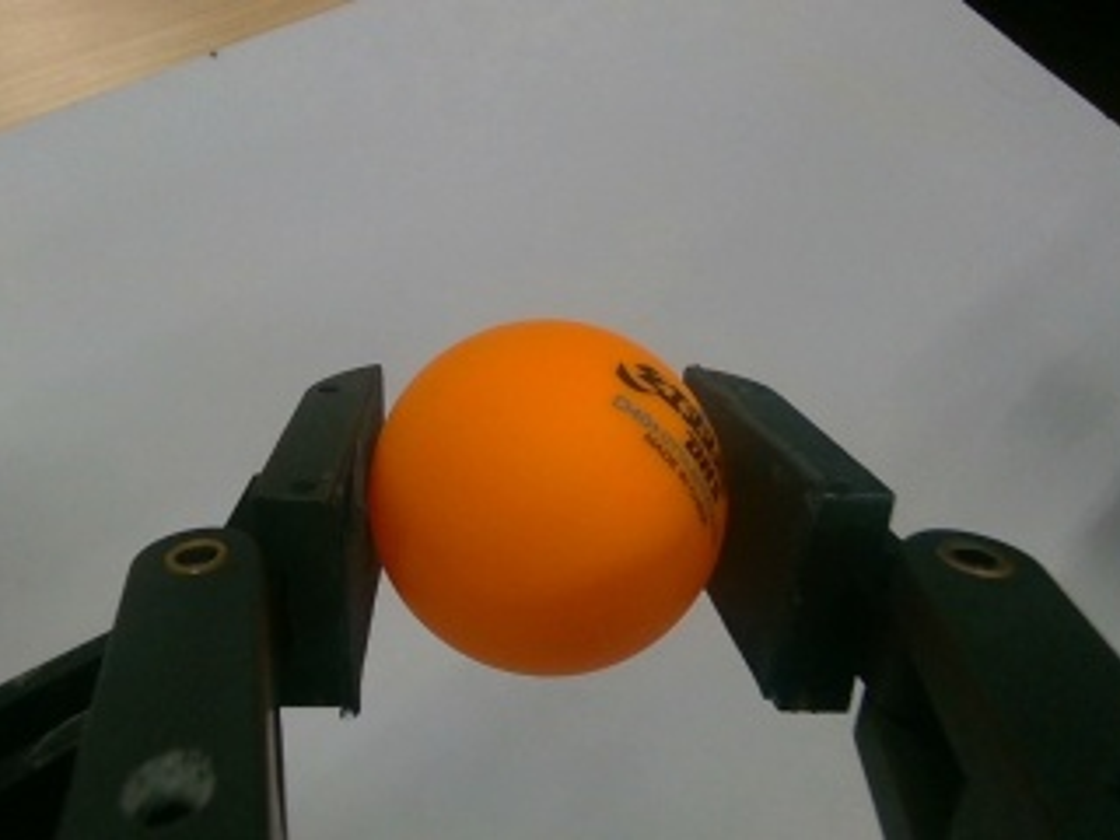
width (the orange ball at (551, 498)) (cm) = 4.2
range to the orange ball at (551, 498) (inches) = 3.1
